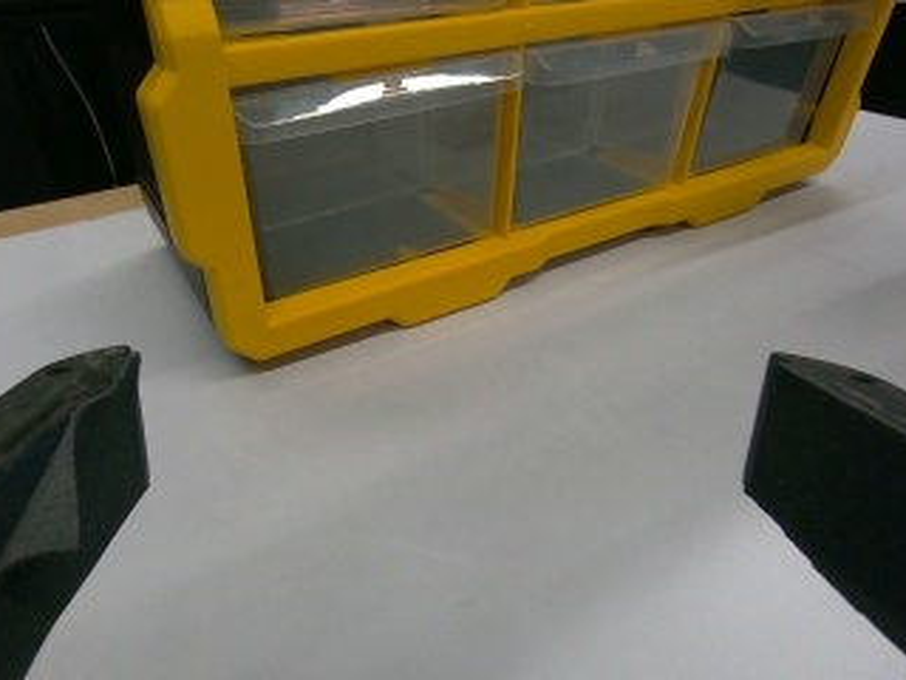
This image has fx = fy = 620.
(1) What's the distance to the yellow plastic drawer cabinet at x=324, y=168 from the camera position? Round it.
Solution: The camera is 23 cm from the yellow plastic drawer cabinet at x=324, y=168.
